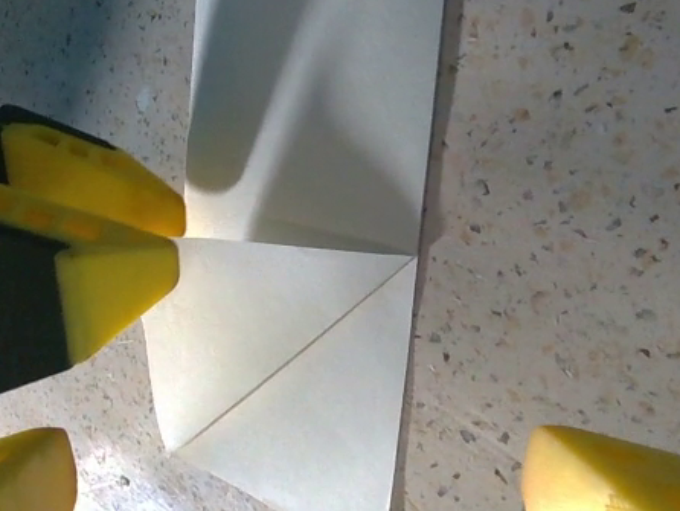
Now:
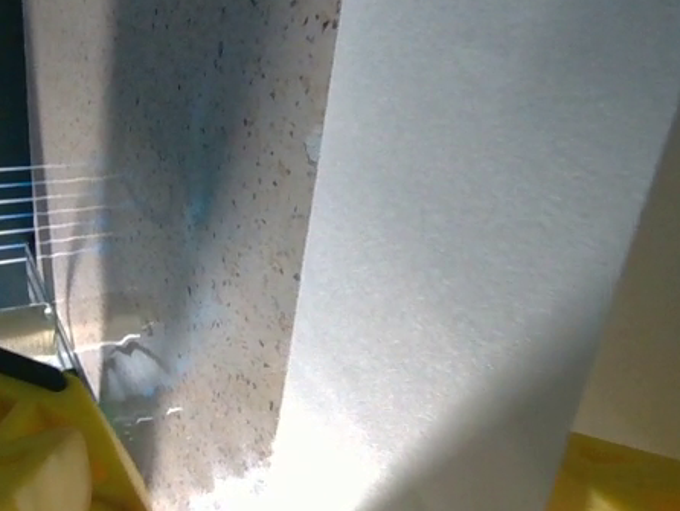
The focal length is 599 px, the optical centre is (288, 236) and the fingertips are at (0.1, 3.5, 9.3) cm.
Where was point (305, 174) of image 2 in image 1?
[136, 122]
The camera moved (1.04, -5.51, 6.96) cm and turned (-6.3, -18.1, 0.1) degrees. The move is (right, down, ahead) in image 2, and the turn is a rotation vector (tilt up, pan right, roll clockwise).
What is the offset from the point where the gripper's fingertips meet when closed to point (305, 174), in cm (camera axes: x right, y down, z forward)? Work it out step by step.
In image 1: (136, 122)
Lens distortion: small
Corrected for the turn = (136, 122) rotated by (6.3, 18.1, -0.1) degrees = (327, 56)
Disparity in y = 56 − 174 = -118 px
Pixels from centre = 56 − 236 = -180 px
Depth = (focal length × move down − pixels from centre × move ahead) / disparity = (599 × (-5.51) − (-180) × 6.96) / (-118) = (-3300.49 − (-1252.8)) / (-118) = -2047.69 / (-118) = 17.4 cm
Right of the camera = (x − centre x) × depth / focal length = (305 − 288) × 17.4 / 599 = 0.5 cm
Down from the camera = (y − centre y) × depth / focal length = (174 − 236) × 17.4 / 599 = -1.8 cm
Offset = (right, down, depth) − fingertips = (0.5, -1.8, 17.4) − (0.1, 3.5, 9.3) = (0.4, -5.3, 8.1) cm
Between the fingers? no
